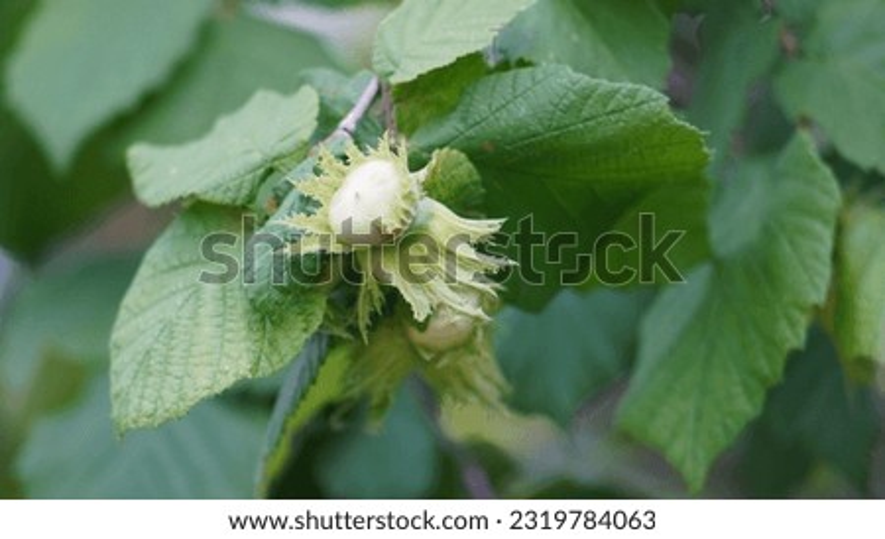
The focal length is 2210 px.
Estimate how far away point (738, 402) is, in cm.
51.8
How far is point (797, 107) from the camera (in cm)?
53.7
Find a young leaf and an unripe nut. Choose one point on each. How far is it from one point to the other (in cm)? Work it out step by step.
Young leaf: at (734, 309), depth ~ 52.5 cm
Unripe nut: at (366, 203), depth ~ 42.0 cm
Offset in the image plane ~ 8.6 cm
Depth offset = 52.5 - 42.0 = 10.5 cm
Distance = sqrt(offset in the image plane**2 + depth offset**2) = sqrt(8.6**2 + 10.5**2) = 13.6 cm
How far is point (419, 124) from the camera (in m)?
0.464
